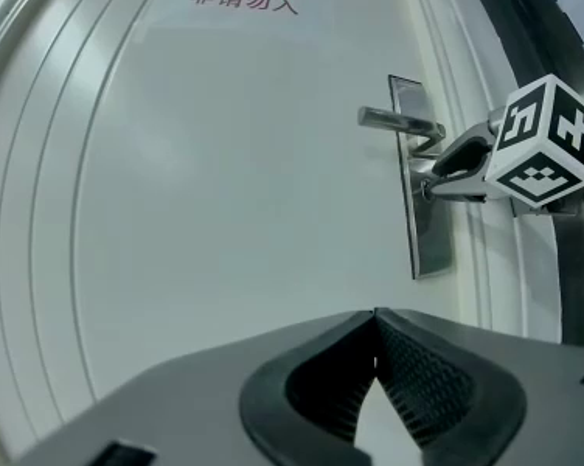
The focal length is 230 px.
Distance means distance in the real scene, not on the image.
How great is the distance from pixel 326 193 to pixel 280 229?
0.238ft

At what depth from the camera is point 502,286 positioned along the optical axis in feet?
0.85

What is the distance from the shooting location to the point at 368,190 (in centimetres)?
29.6

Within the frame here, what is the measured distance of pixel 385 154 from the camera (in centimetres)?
30.1

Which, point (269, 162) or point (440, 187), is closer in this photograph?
point (440, 187)

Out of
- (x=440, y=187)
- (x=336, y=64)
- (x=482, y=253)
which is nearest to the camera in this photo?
(x=440, y=187)

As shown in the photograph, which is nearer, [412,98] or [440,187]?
[440,187]

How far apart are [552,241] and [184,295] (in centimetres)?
64.5

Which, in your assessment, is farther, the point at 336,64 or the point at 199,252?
the point at 336,64

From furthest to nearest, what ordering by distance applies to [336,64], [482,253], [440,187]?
[336,64] → [482,253] → [440,187]

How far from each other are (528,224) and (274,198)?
0.44 m

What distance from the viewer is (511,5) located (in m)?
0.27

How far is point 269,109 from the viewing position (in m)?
0.29

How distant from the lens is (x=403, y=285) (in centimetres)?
29.1

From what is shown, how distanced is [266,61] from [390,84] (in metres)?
0.20

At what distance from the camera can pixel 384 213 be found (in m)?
0.30

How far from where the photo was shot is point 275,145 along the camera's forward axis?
290 mm

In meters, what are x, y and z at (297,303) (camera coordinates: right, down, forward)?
(0.004, 0.083, 0.280)

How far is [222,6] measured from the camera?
29.4 centimetres

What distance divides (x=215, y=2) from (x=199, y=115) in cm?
22.6

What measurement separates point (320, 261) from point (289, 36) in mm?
343

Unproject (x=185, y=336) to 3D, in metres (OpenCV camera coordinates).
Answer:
(-0.124, 0.116, 0.268)

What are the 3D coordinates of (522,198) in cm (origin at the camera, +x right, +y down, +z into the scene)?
(19.2, -2.4, 13.3)
